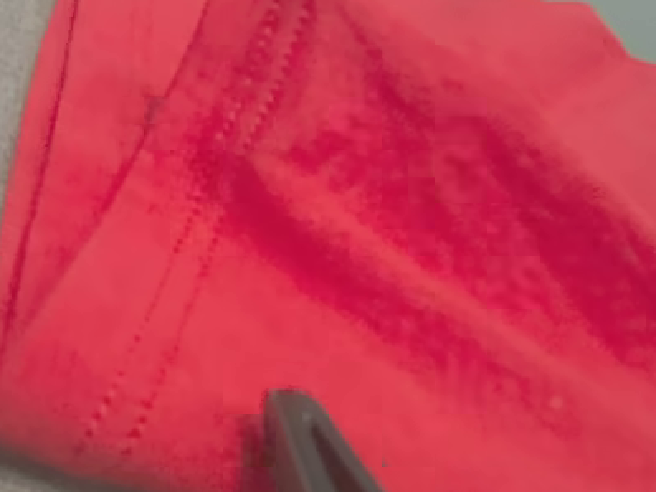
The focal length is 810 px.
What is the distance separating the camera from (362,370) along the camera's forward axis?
0.126m

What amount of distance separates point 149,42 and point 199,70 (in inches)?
1.35

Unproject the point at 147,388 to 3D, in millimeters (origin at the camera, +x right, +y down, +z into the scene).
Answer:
(-23, 19, 103)

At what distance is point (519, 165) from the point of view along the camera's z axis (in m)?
0.156

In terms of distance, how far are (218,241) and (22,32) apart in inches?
2.83

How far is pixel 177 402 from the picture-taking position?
0.104 metres

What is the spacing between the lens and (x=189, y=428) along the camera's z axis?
4.04 inches

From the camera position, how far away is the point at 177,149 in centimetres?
13.5

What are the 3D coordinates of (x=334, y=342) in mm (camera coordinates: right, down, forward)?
(1, 15, 128)

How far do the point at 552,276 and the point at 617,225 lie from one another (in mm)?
14

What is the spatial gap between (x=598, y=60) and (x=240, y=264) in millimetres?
197

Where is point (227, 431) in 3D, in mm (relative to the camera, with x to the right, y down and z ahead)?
(-13, 24, 105)

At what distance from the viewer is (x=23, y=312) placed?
10.8cm

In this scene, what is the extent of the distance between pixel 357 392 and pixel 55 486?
0.047m

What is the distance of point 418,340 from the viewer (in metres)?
0.135

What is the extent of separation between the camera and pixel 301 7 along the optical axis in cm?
14.1

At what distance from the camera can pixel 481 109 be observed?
15.3cm

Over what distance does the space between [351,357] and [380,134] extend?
0.042m
